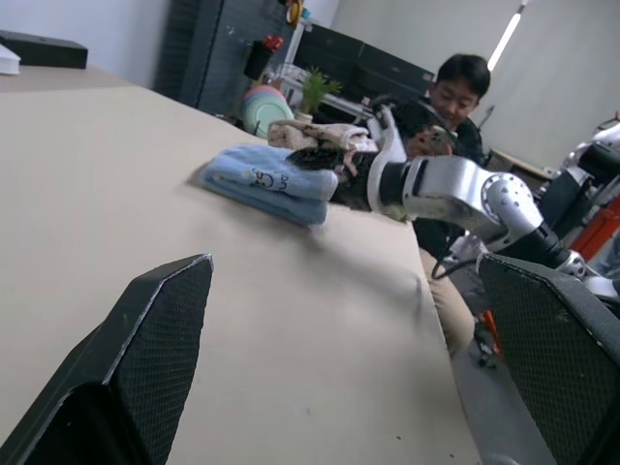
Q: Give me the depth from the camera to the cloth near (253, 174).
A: 46.2 centimeters
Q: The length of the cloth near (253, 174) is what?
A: 15.4 centimeters
